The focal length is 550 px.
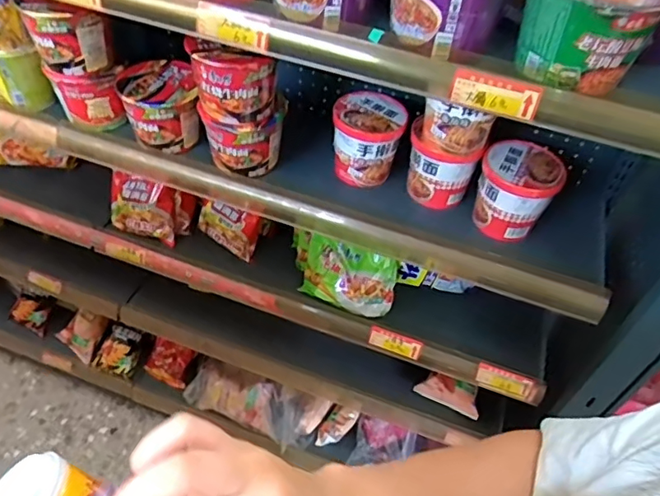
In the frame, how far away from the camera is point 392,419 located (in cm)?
117.3

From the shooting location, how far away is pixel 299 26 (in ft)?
2.076

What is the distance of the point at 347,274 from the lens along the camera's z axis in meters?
0.995

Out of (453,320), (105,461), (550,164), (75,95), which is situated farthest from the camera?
(105,461)

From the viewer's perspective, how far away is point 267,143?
831 mm

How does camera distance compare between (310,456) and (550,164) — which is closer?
(550,164)

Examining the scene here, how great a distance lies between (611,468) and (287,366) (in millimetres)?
952

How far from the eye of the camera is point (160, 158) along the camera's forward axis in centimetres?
88.6

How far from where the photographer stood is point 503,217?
2.608ft

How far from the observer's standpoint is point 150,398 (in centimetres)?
146.5

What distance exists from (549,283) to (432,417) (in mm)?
501

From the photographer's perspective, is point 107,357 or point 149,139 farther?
point 107,357

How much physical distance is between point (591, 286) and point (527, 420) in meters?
0.344

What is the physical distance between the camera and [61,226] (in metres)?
1.089

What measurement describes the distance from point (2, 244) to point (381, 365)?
955 millimetres

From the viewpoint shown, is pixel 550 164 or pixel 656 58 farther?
pixel 550 164

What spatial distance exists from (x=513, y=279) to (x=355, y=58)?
0.383 metres

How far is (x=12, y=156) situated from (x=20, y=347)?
611 mm

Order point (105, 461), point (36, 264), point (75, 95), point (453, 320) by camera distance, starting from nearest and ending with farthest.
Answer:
point (75, 95) → point (453, 320) → point (36, 264) → point (105, 461)

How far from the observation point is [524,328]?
0.999m

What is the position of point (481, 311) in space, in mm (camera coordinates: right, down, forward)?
(285, 120, 1033)

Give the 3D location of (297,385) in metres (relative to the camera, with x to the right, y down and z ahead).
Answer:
(-0.073, 0.306, 1.220)

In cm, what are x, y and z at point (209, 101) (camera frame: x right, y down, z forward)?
(-17.0, -20.6, 77.1)
